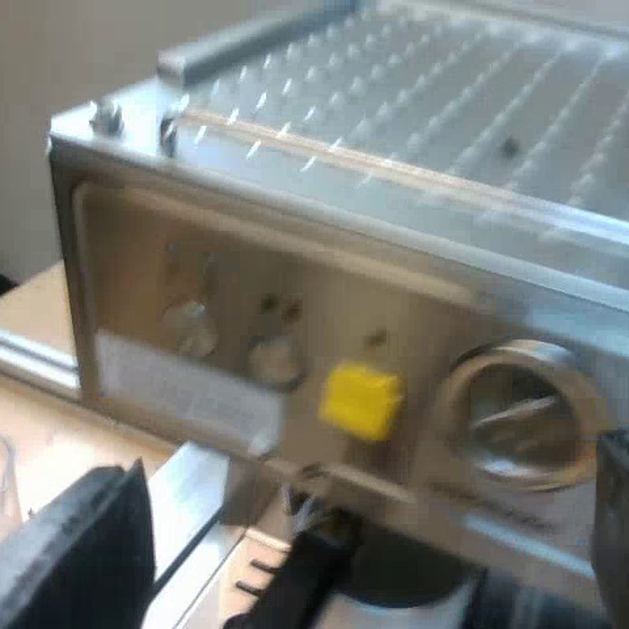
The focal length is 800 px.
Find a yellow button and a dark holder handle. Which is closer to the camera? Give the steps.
Yellow button: pixel (361, 401), depth ≈ 23.5 cm
Dark holder handle: pixel (305, 575), depth ≈ 29.1 cm
Comparison: 23.5 < 29.1
Closer to the camera: yellow button
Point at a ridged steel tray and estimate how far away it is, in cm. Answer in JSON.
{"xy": [476, 106], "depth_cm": 30.6}
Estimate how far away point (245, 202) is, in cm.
22.1
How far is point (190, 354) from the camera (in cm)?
25.5
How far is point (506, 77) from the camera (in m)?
0.34
